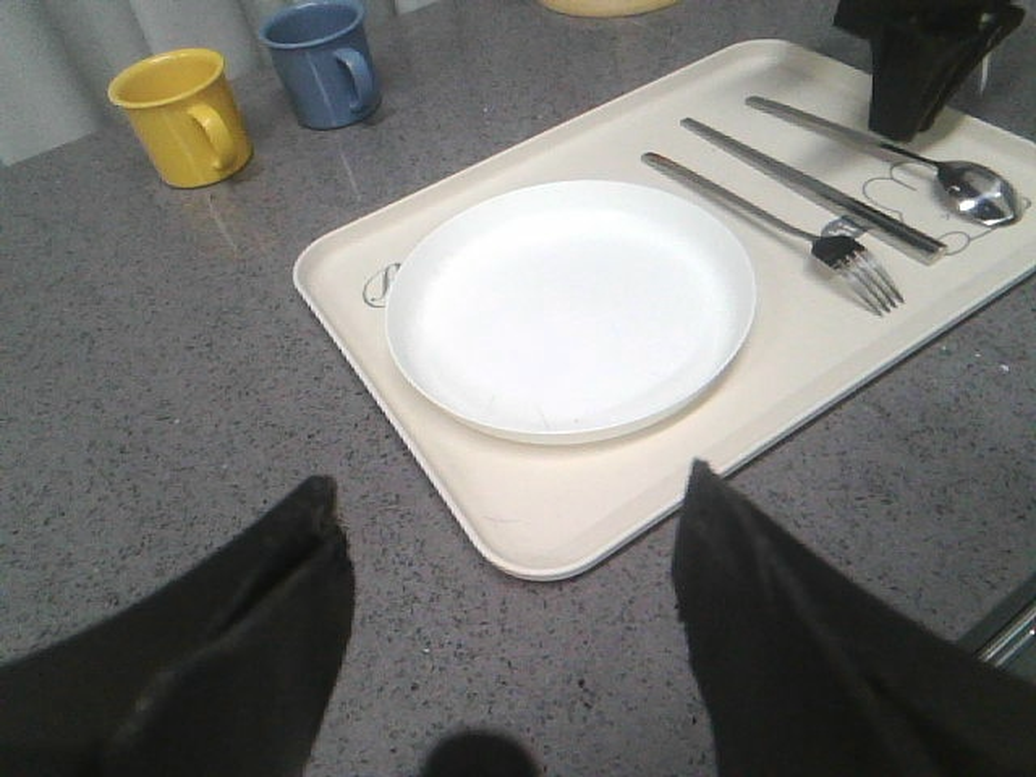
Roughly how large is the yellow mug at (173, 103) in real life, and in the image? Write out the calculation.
Physical size: about 9.1 cm
Opposite edges: (158, 56), (201, 185)
Apparent size = sqrt((201 - 158)^2 + (185 - 56)^2) = 136 px
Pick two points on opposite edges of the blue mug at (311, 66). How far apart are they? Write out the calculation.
Physical size: about 6.7 cm
Opposite edges: (279, 72), (370, 56)
Apparent size = sqrt((370 - 279)^2 + (72 - 56)^2) = 92 px
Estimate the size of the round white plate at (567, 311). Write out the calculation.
Physical size: about 18.0 cm
Opposite edges: (386, 312), (753, 312)
Apparent size = 753 - 386 = 367 px
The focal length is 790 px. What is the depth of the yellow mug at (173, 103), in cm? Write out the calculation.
Distance = focal length * physical size / apparent size = 790 * 9.1 / 136 = 52.9 cm
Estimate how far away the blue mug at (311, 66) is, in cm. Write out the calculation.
Distance = focal length * physical size / apparent size = 790 * 6.7 / 92 = 57.5 cm
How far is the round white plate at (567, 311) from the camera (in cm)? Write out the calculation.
Distance = focal length * physical size / apparent size = 790 * 18.0 / 367 = 38.7 cm
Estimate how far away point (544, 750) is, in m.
0.268
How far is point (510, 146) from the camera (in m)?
0.533
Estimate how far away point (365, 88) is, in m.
0.551
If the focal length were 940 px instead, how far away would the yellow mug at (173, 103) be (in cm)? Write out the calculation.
Distance = focal length * physical size / apparent size = 940 * 9.1 / 136 = 62.9 cm
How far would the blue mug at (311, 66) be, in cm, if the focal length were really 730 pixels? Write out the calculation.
Distance = focal length * physical size / apparent size = 730 * 6.7 / 92 = 53.2 cm
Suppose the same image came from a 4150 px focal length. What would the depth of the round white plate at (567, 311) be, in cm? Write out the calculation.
Distance = focal length * physical size / apparent size = 4150 * 18.0 / 367 = 203.5 cm
